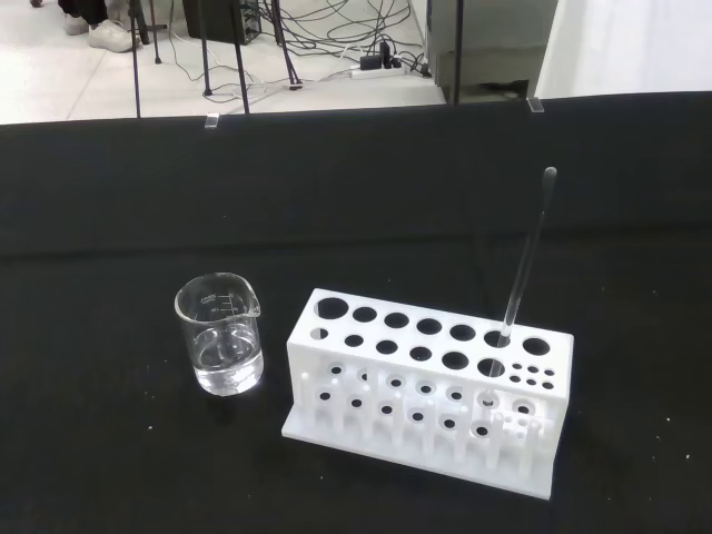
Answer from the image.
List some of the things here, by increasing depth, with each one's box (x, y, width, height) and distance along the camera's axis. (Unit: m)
1. glass stirring rod: [497, 167, 60, 181], 0.464 m
2. white test tube rack: [283, 289, 290, 209], 0.547 m
3. clear glass beaker: [175, 273, 89, 123], 0.638 m
4. white power strip: [352, 67, 55, 13], 2.856 m
5. white shoe: [88, 20, 44, 33], 3.086 m
6. white shoe: [63, 14, 26, 22], 3.215 m

